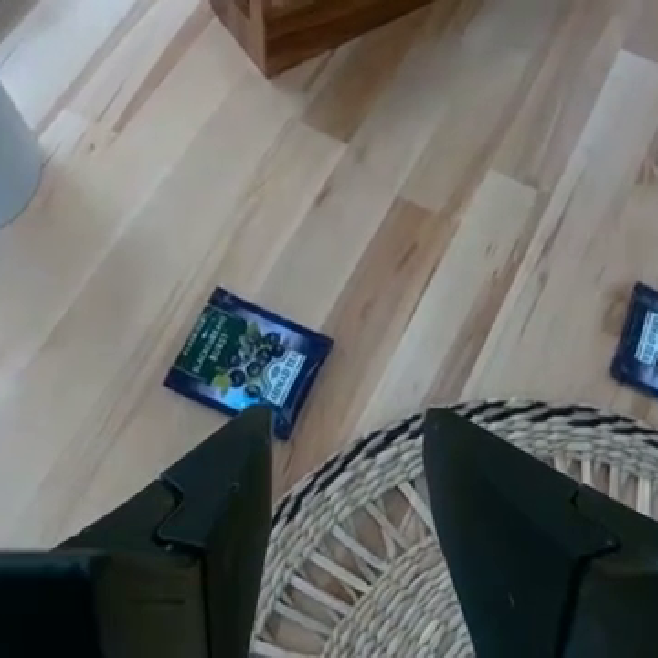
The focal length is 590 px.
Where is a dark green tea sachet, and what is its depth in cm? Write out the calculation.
Position in the image: (251, 357)
Opposite edges: (190, 336), (308, 390)
Span in the image = √((308 - 190)² + (390 - 336)²) = 130 px
Physical span ≈ 7.5 cm
Depth = focal length · physical span / span in the image = 590 · 7.5 / 130 = 34.0 cm
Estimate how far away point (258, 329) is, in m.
0.343
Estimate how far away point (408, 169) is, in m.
0.386
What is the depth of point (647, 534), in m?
0.063
